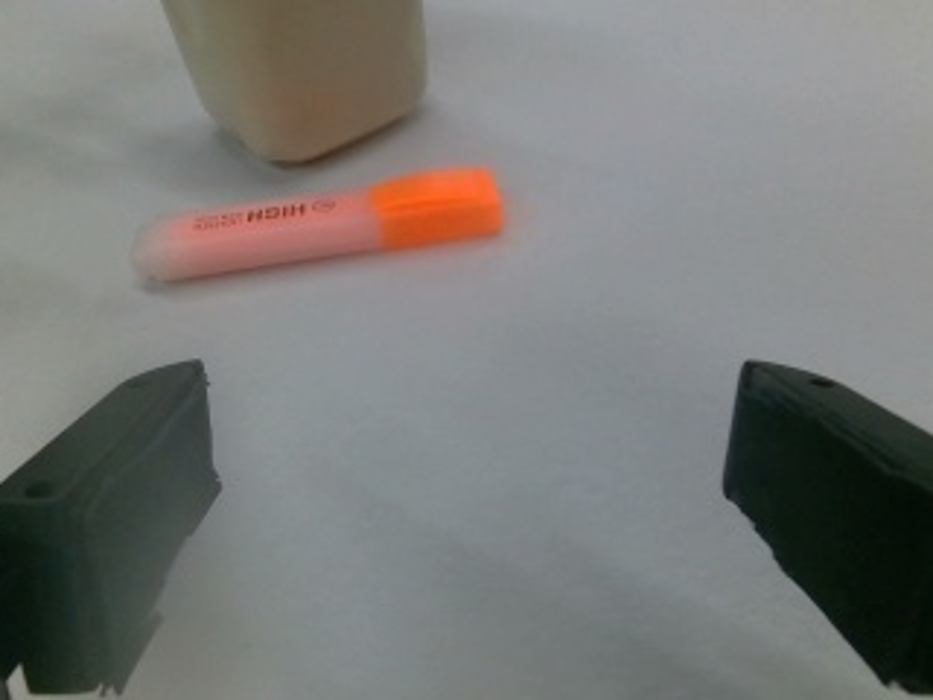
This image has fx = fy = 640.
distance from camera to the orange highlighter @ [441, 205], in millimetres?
That's 200 mm.
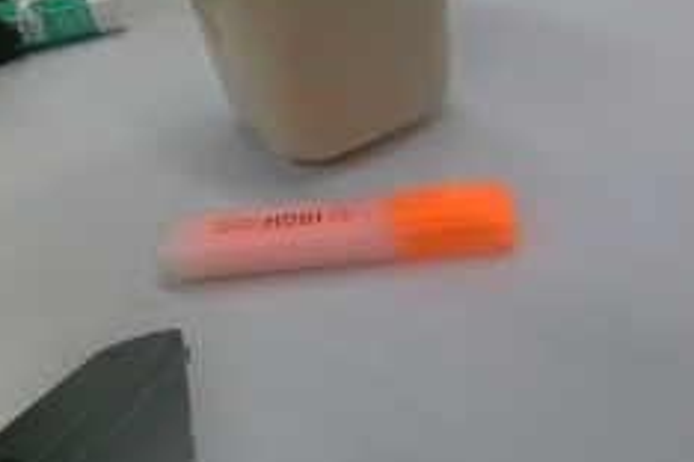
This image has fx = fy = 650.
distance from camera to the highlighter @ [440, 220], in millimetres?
That's 207 mm.
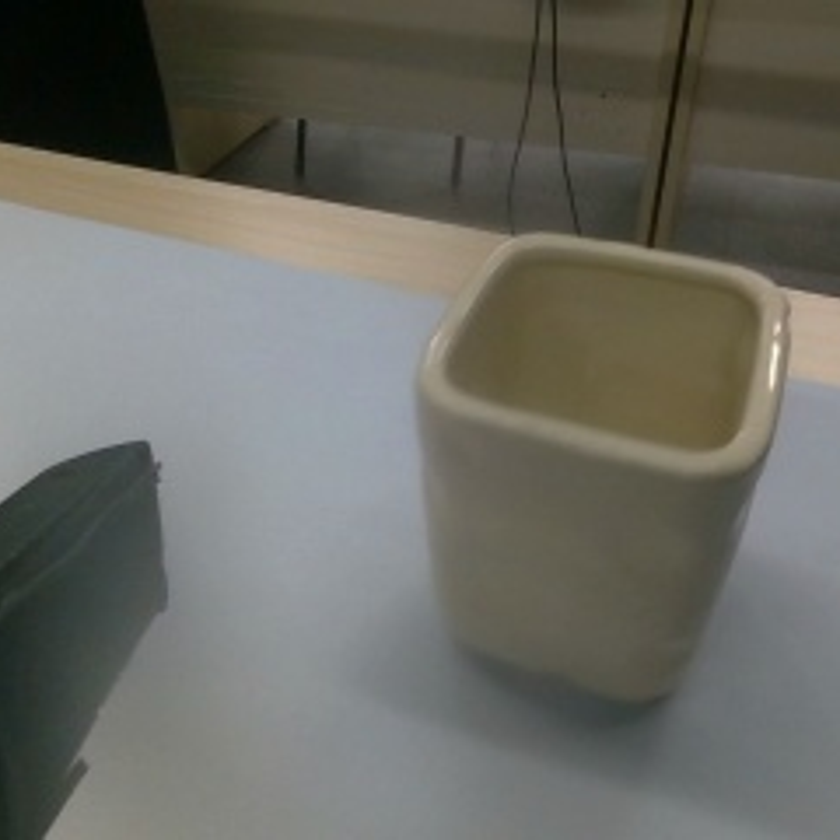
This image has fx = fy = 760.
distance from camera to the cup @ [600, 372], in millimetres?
That's 229 mm.
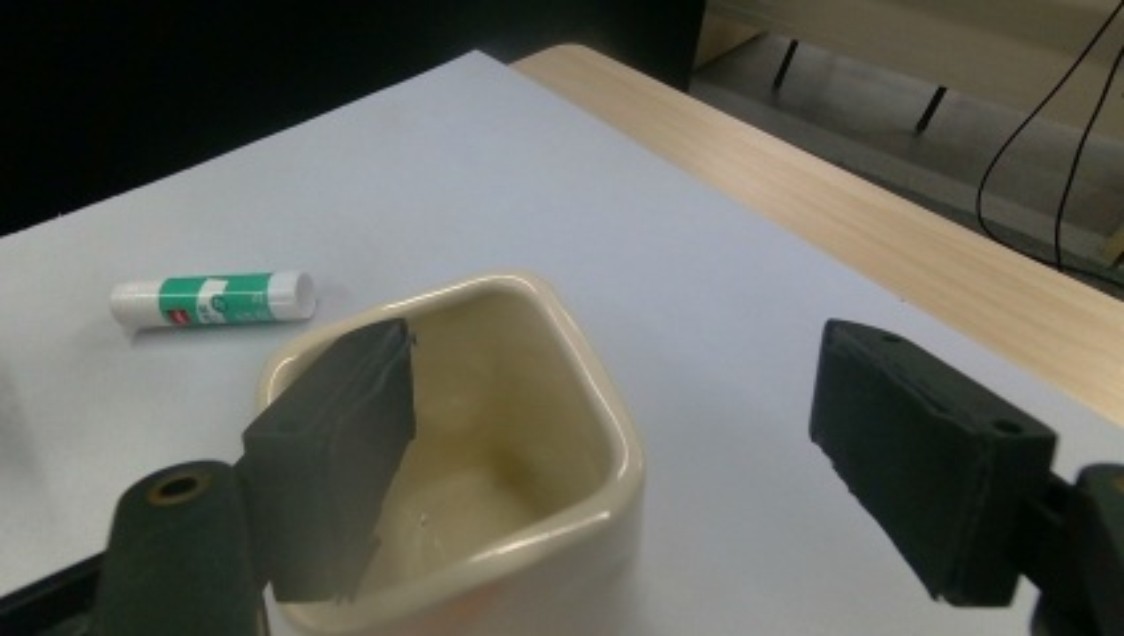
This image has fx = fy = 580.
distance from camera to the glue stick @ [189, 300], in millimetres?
That's 288 mm.
